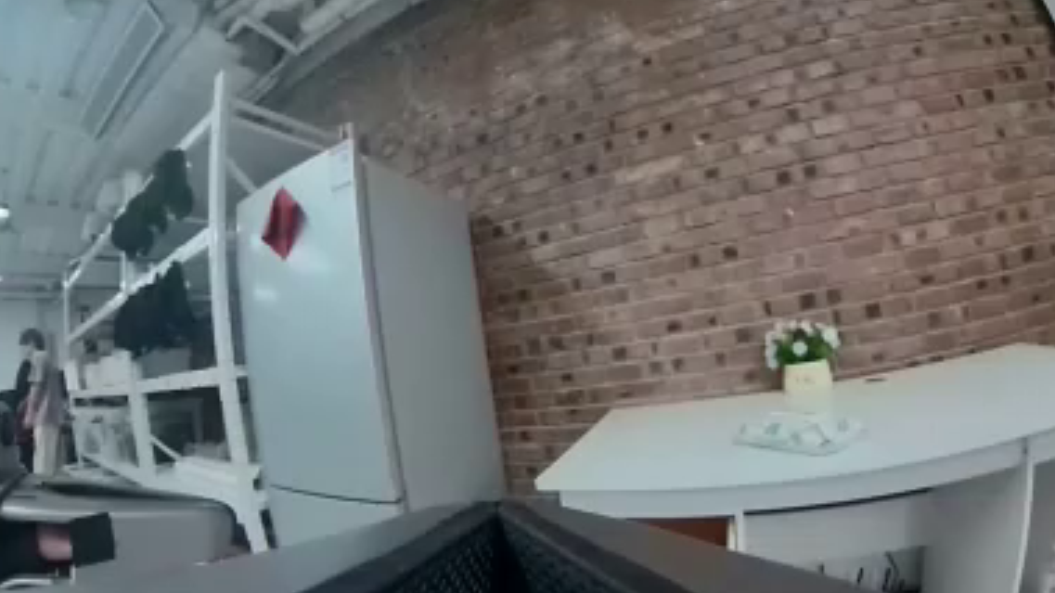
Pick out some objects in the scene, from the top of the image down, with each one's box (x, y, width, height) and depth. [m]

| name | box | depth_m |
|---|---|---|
| white metal shelving unit | [61, 72, 284, 479] | 1.289 |
| white refrigerator | [237, 139, 267, 407] | 0.882 |
| white flower pot | [782, 359, 50, 47] | 0.932 |
| folded patterned cloth | [735, 412, 128, 45] | 0.551 |

